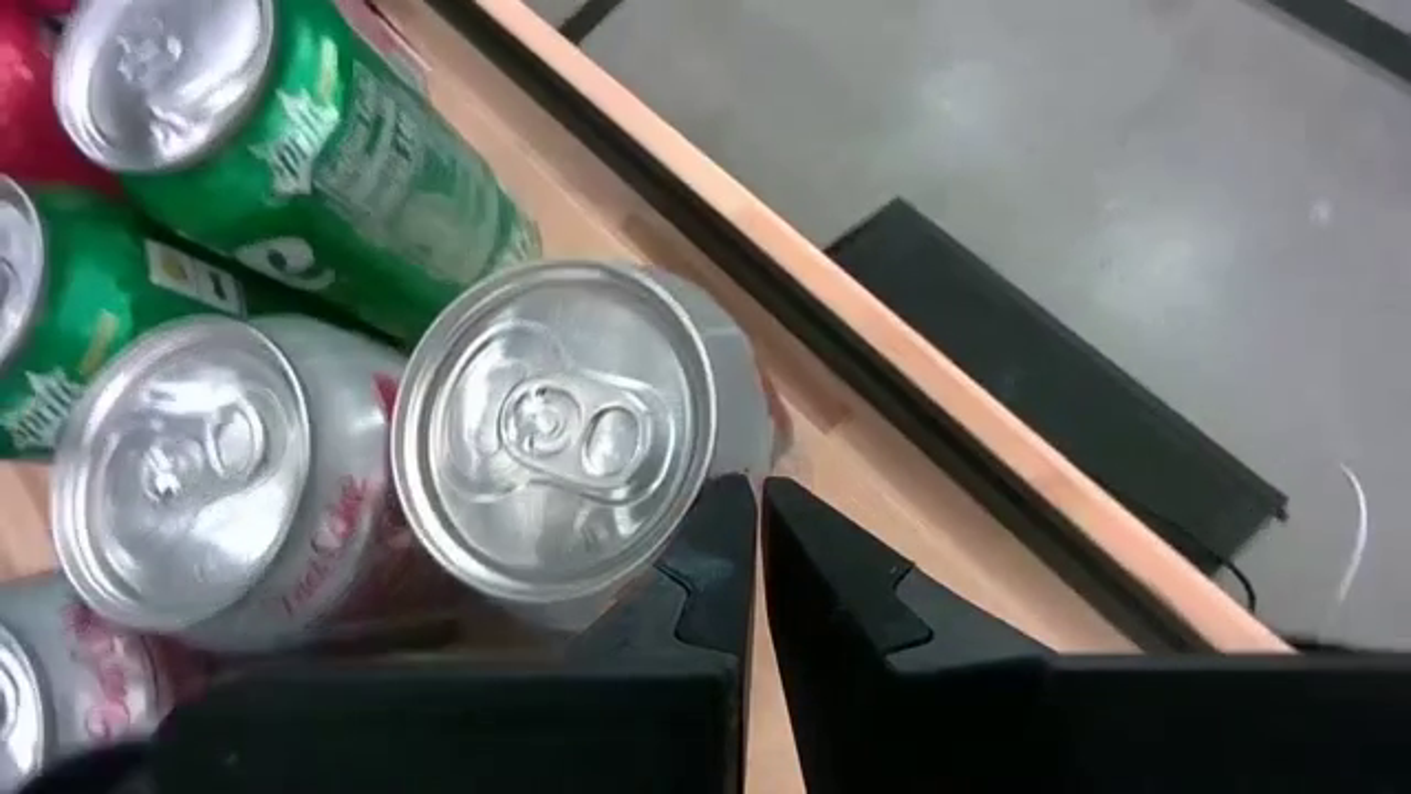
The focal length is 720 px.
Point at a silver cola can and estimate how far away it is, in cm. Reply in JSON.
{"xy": [585, 404], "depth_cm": 11.4}
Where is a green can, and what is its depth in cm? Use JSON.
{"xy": [267, 131], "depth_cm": 14.4}
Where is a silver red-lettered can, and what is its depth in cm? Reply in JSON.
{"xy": [95, 680], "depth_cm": 12.7}
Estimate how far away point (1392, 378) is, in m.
1.046
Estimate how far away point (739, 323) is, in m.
0.400
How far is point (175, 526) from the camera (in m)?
0.123
